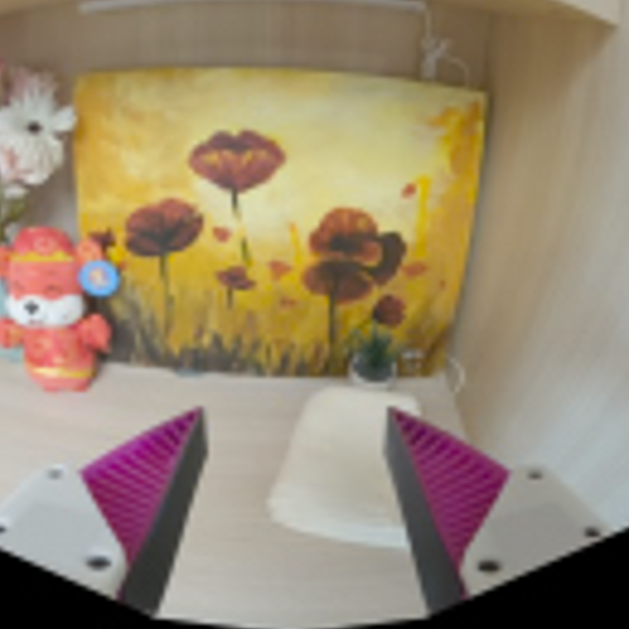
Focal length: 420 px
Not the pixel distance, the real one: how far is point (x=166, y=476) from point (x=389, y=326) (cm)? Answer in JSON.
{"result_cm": 46.0}
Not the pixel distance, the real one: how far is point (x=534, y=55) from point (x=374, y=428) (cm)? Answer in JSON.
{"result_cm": 43.2}
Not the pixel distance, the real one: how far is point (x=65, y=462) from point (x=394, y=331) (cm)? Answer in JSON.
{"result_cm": 45.3}
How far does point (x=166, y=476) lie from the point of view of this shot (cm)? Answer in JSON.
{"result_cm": 11.0}
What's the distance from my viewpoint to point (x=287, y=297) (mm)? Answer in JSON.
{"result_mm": 520}
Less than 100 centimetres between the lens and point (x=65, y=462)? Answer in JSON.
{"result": true}
